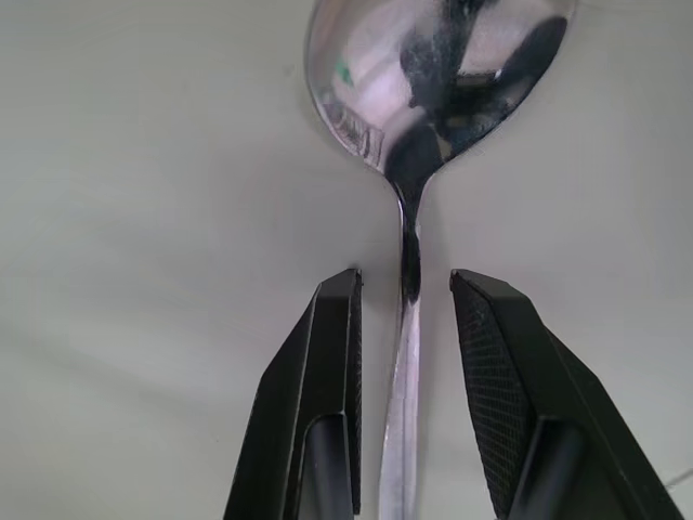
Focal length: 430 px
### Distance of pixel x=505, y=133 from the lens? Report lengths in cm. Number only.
9.5

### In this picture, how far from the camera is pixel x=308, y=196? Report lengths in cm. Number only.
9.6

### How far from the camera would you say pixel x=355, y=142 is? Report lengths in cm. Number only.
8.6

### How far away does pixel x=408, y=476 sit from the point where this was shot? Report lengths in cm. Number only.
11.2

